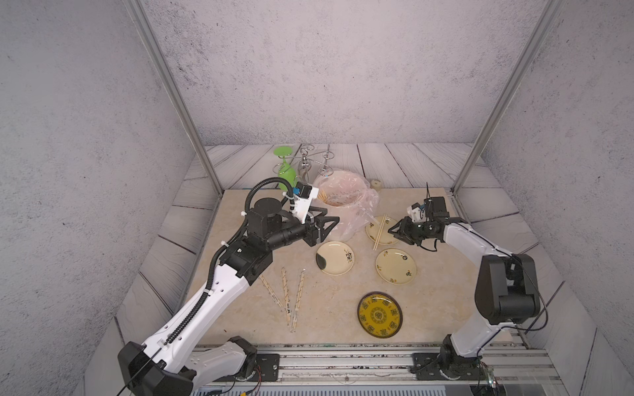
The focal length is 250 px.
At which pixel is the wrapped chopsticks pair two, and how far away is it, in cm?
(289, 323), 83.1 cm
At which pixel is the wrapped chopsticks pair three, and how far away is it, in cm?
(293, 326), 82.5 cm
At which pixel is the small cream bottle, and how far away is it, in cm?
(376, 183), 111.1 cm
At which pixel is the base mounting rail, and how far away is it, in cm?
(403, 363), 76.0 cm
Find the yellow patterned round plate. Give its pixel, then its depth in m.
(380, 314), 0.848 m
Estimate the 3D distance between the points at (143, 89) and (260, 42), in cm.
38.5
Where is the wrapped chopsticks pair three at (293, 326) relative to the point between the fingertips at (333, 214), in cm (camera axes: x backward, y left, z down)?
-16.6, 12.6, 37.4
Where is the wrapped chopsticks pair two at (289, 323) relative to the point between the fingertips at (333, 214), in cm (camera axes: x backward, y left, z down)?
-17.2, 14.1, 36.6
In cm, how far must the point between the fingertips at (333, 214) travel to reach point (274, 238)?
17.8
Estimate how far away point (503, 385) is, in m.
0.716
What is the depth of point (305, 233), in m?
0.594
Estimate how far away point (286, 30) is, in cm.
77.0
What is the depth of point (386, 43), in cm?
79.9
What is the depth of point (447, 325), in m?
0.831
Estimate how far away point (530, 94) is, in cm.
82.1
